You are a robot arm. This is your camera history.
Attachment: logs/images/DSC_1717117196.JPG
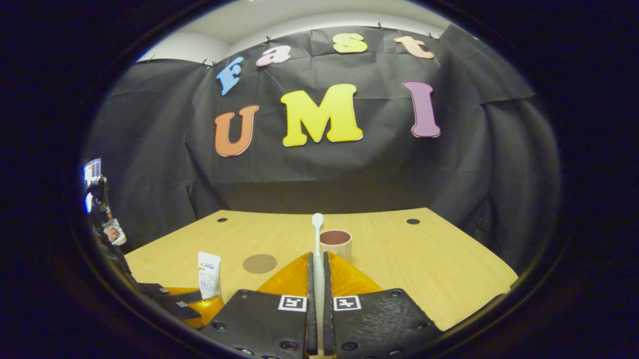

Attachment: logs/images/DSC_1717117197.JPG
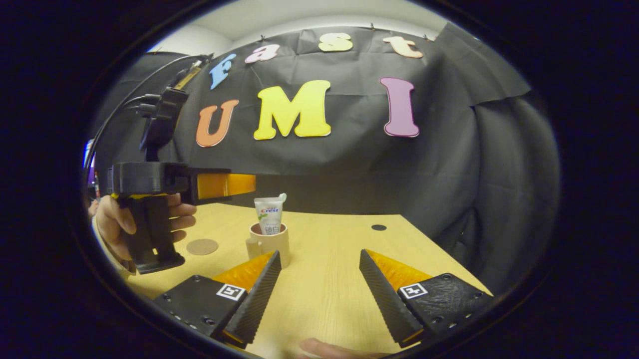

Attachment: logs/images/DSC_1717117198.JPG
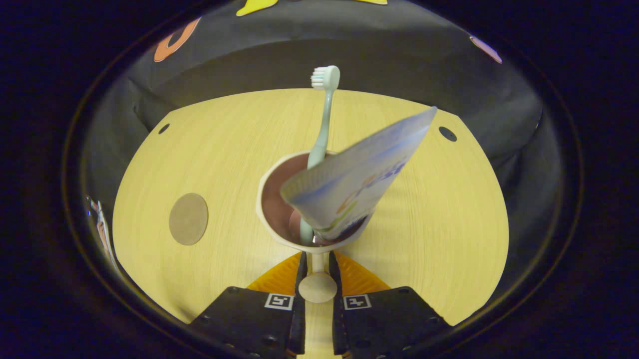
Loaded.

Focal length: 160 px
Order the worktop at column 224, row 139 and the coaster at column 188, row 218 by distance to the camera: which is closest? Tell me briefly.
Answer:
That would be the coaster.
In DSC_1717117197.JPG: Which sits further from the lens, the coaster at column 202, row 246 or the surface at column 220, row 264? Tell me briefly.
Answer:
It's the coaster at column 202, row 246.
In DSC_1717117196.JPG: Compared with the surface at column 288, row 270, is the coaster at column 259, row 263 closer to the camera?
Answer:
No.
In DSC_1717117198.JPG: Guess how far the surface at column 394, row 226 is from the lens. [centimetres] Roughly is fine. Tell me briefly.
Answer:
It's about 20 cm away.
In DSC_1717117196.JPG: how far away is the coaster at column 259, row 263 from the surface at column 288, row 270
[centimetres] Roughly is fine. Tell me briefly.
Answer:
Roughly 33 cm.
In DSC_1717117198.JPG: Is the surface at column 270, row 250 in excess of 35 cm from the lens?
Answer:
No.
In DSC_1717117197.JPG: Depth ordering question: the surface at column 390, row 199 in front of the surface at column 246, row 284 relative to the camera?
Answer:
No.
